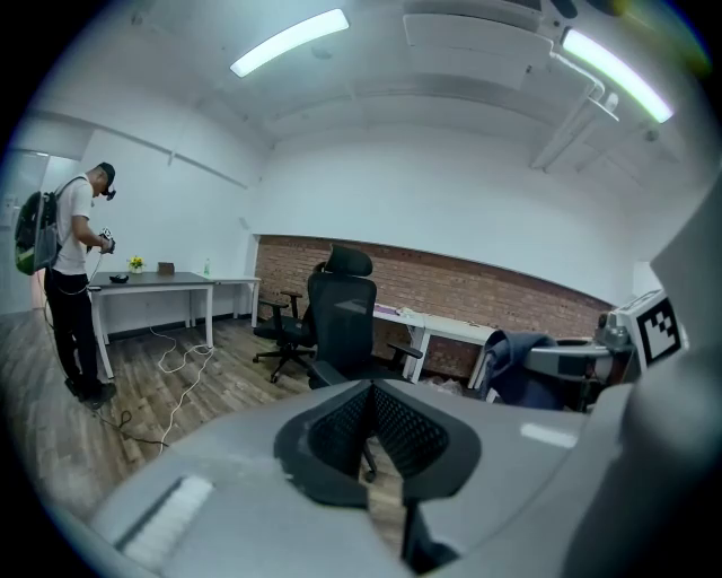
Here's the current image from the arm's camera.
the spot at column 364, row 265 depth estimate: 107 cm
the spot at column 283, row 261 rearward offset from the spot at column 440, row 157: 76 cm
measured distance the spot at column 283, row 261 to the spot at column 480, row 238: 251 cm
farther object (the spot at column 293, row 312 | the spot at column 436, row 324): the spot at column 293, row 312
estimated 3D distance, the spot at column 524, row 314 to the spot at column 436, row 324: 120 cm
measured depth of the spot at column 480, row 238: 153 cm
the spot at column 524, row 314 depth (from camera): 153 cm
